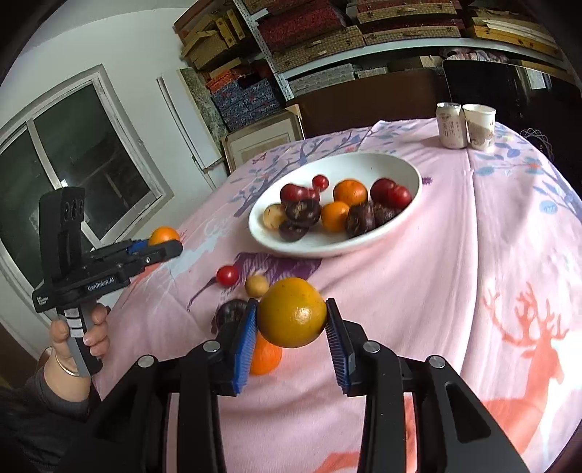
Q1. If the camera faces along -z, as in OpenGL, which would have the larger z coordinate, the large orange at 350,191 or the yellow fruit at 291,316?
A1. the yellow fruit

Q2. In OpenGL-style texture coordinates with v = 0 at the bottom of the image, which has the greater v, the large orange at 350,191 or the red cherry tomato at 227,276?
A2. the large orange

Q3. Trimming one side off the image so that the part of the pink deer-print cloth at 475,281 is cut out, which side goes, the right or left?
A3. right

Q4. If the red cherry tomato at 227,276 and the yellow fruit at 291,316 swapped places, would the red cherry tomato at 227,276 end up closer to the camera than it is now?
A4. yes

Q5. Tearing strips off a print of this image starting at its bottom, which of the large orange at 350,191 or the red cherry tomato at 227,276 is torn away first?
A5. the red cherry tomato

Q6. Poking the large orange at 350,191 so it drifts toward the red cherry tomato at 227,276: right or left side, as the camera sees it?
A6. right

